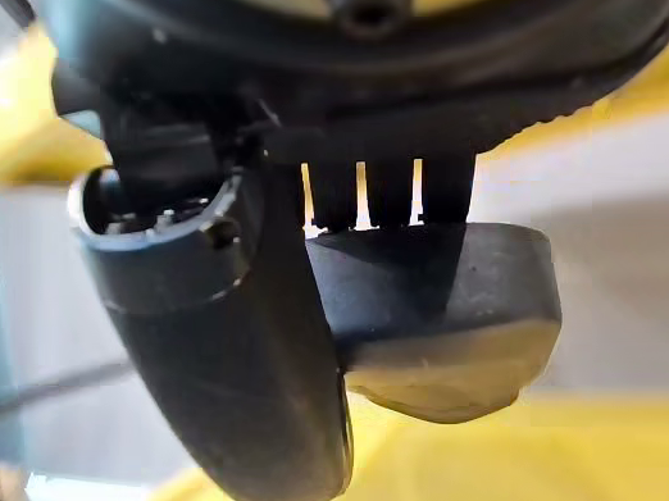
Please report the distance between the lens and the spot at pixel (289, 163). Reply in plain English.
Answer: Roughly 6.4cm.
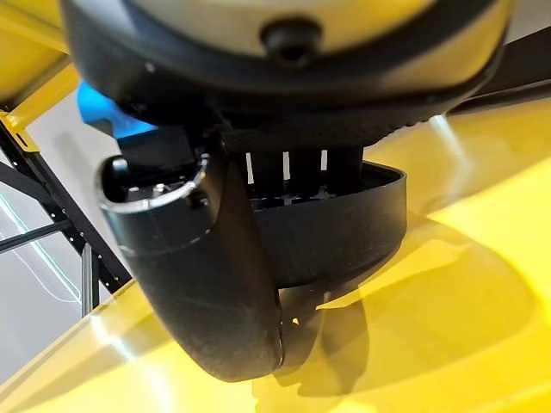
Please report the distance between the lens and the spot at pixel (403, 396). Reply in plain English.
Answer: Roughly 6.6cm.
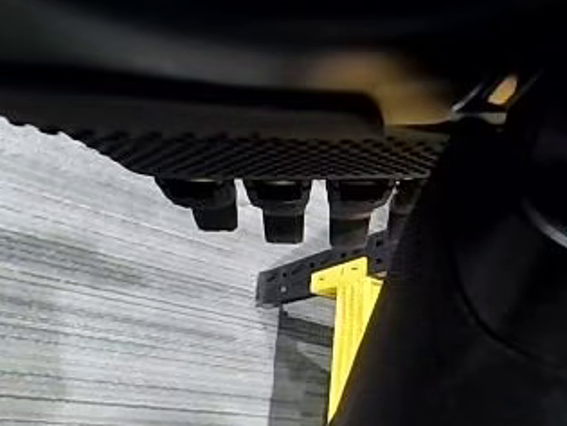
Please report the distance between the lens and the spot at pixel (128, 252). Reply in plain English.
Answer: Roughly 62.6cm.
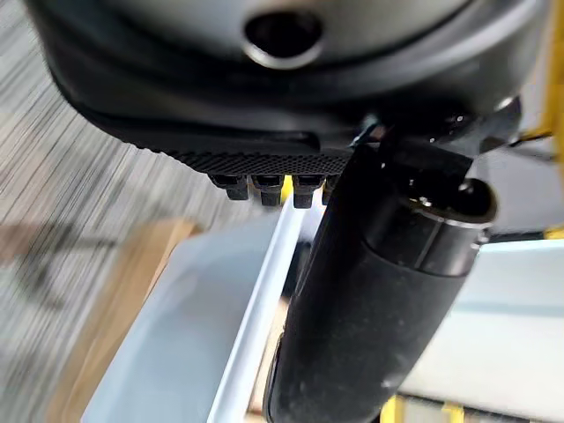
Please report the distance between the lens and the spot at pixel (331, 186). Reply in plain English.
Answer: Roughly 11.5cm.
